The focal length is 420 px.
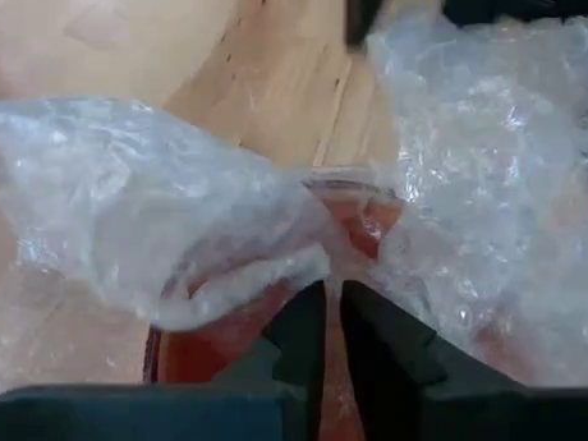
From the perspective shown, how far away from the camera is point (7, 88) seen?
24.4 cm

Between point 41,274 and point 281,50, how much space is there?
0.23 m

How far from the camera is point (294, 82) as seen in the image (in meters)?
0.30

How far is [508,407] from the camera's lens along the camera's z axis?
0.125 feet

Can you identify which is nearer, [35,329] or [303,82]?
[35,329]

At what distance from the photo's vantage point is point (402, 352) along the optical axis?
6.7 cm

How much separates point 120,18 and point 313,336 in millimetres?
307

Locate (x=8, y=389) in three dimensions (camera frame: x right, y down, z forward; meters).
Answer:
(-0.115, 0.068, 0.165)

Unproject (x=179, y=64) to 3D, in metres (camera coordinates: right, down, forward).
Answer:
(-0.079, -0.107, 0.286)

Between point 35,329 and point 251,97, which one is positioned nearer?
point 35,329

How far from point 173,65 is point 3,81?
101 millimetres

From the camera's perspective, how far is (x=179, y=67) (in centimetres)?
28.4

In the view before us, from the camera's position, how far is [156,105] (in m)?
0.26

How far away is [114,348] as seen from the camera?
18.1cm

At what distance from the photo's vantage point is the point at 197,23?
0.31 m

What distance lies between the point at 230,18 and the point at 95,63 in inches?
4.42

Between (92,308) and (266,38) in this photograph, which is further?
(266,38)

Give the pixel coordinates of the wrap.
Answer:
(139, 211)
